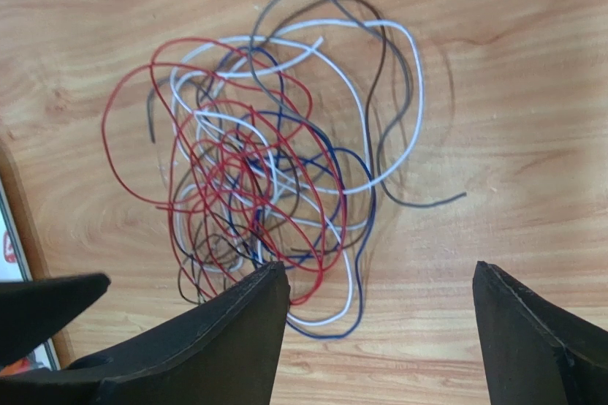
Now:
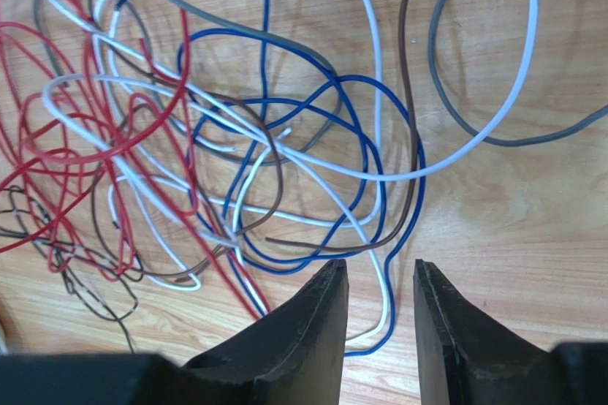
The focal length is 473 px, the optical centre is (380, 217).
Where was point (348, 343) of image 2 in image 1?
[332, 323]
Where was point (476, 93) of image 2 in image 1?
[399, 144]
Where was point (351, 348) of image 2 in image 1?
[334, 327]
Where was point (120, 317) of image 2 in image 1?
hidden
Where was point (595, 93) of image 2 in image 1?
[457, 139]
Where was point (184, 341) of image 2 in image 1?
hidden
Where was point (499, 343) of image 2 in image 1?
on the gripper
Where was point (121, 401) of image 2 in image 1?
on the gripper
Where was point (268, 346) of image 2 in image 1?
on the gripper
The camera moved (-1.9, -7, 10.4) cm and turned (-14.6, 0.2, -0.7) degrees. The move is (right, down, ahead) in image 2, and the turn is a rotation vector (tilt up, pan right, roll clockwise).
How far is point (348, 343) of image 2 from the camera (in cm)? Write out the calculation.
Same point in image 1: (332, 323)
Lens distortion: small
Without the rotation = (332, 323) rotated by (14.6, -0.2, 0.7) degrees = (331, 200)
Shift in y = 200 - 343 = -143 px
Pixels from centre = 200 - 217 = -17 px
Depth = (focal length * move down - pixels from centre * move ahead) / shift = (473 * (-7) - (-17) * 10.4) / (-143) = (-3311 - (-176.8)) / (-143) = -3134.2 / (-143) = 21.9 cm
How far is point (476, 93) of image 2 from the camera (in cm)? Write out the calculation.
Same point in image 1: (399, 144)
Lens distortion: small
Without the rotation = (399, 144) rotated by (14.6, -0.2, 0.7) degrees = (400, 13)
Shift in y = 13 - 93 = -80 px
Pixels from centre = 13 - 217 = -204 px
Depth = (focal length * move down - pixels from centre * move ahead) / shift = (473 * (-7) - (-204) * 10.4) / (-80) = (-3311 - (-2121.6)) / (-80) = -1189.4 / (-80) = 14.9 cm
